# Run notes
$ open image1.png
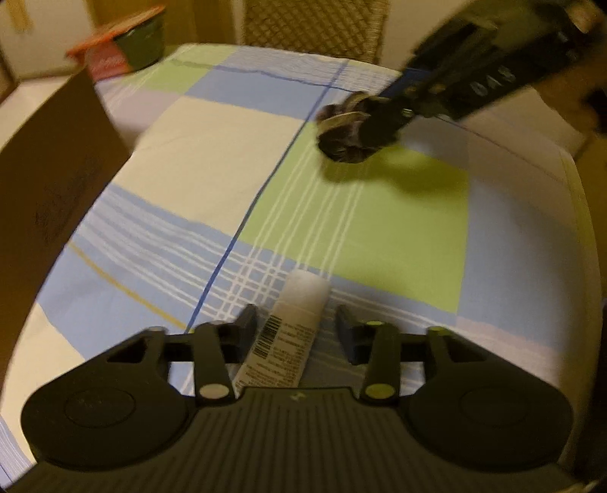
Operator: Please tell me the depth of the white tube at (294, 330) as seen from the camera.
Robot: 168 mm.
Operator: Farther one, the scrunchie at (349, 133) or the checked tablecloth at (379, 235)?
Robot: The checked tablecloth.
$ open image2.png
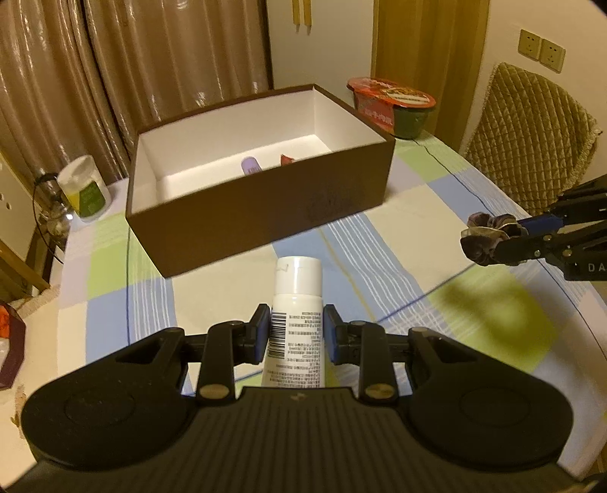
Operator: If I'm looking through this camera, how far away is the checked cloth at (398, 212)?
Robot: 415 mm.
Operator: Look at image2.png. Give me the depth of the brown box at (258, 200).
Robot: 321 mm.
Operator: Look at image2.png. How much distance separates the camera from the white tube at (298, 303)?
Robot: 139 mm.
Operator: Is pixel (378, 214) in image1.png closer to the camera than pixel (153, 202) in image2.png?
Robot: Yes.
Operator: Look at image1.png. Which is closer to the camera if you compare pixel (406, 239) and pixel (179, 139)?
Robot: Pixel (406, 239).
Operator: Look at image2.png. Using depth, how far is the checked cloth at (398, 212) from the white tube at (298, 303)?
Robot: 325 mm.
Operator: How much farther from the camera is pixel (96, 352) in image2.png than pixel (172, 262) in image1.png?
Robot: 77 mm.
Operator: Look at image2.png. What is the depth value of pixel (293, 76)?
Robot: 1051 mm.
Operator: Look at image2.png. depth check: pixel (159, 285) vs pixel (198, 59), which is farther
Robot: Pixel (198, 59).
